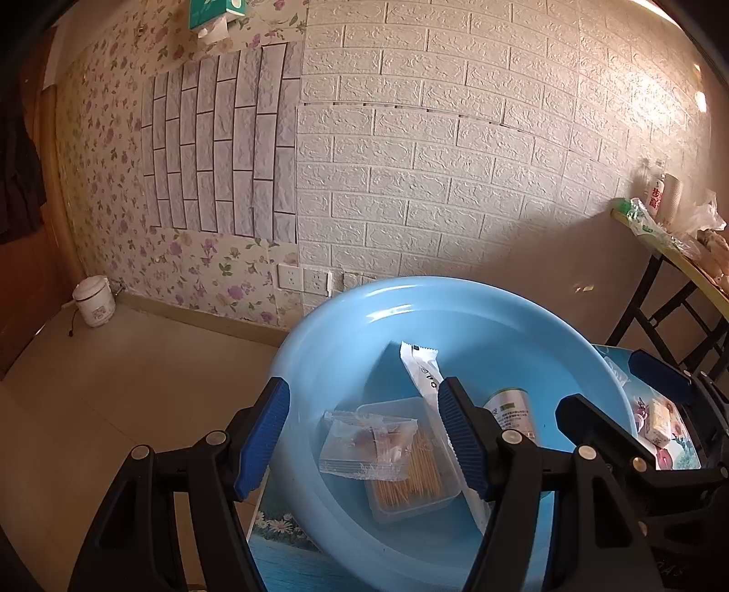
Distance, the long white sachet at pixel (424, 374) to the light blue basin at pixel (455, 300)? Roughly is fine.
8 centimetres
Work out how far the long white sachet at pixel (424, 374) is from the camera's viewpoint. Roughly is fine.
23 centimetres
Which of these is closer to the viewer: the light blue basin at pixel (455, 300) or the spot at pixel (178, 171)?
the light blue basin at pixel (455, 300)
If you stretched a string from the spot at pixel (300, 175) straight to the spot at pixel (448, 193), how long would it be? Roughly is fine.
38 centimetres
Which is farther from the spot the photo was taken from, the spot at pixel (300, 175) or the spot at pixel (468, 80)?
the spot at pixel (300, 175)
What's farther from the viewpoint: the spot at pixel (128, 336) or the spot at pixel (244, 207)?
the spot at pixel (128, 336)
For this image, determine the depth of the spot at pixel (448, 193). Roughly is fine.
64 centimetres
